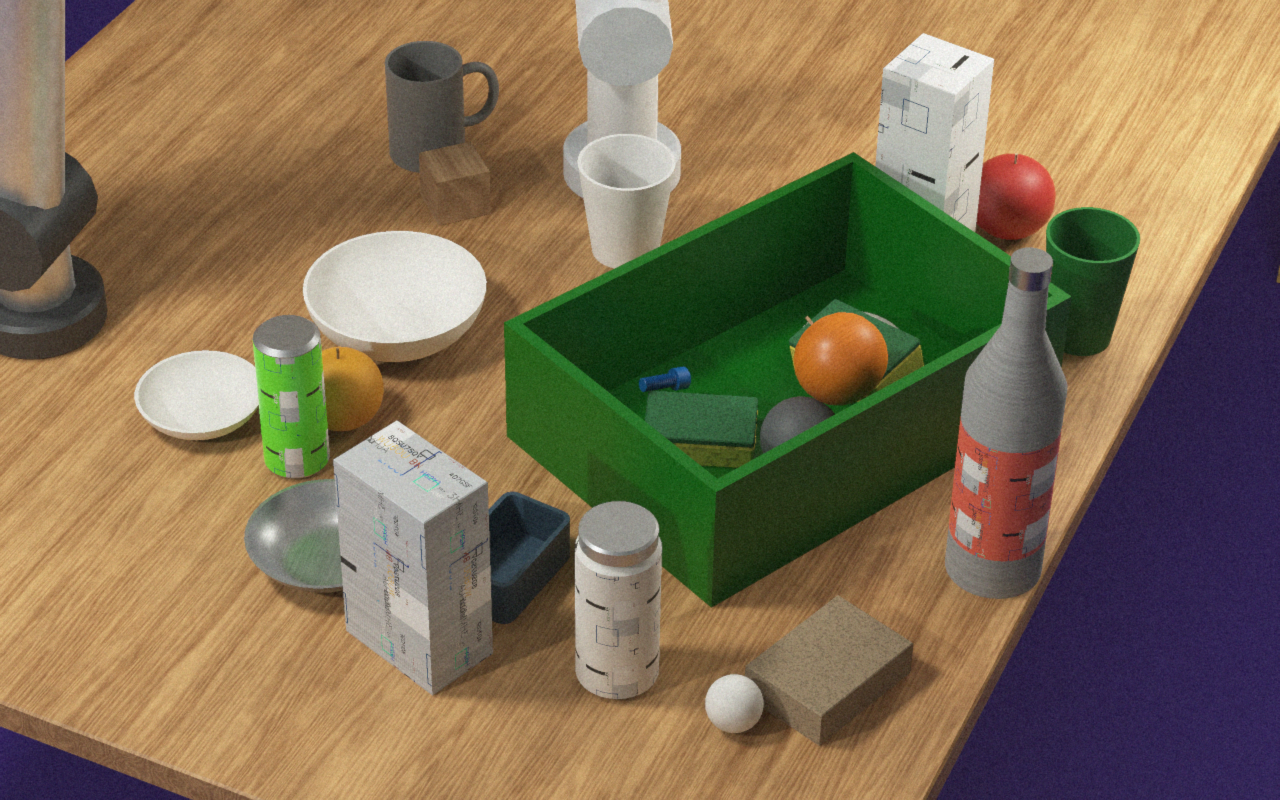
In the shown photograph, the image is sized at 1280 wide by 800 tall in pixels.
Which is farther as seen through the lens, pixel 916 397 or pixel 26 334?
pixel 26 334

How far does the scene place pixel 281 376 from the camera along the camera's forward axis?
2.232 meters

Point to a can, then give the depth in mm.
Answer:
[291, 396], 2245 mm

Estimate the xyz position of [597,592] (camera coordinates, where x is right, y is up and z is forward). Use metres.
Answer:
(-0.031, -0.139, 2.049)

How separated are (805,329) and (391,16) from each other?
68.7cm

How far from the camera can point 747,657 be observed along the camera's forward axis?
2.157 metres

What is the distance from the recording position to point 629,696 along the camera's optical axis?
211.4 centimetres

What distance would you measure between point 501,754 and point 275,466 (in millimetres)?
358

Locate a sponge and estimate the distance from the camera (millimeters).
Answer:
[706,425], 2314 millimeters

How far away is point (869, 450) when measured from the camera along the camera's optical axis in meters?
2.229

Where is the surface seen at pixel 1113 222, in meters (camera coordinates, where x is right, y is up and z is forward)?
(0.402, 0.151, 2.418)

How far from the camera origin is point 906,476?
2285 millimetres

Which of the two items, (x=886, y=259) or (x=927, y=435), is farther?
(x=886, y=259)

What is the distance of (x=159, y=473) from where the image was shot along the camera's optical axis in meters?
2.310

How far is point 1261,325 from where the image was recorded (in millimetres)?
3630

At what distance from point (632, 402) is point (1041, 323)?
43.5 cm

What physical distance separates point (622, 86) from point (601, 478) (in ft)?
1.453

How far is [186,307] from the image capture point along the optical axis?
2476 mm
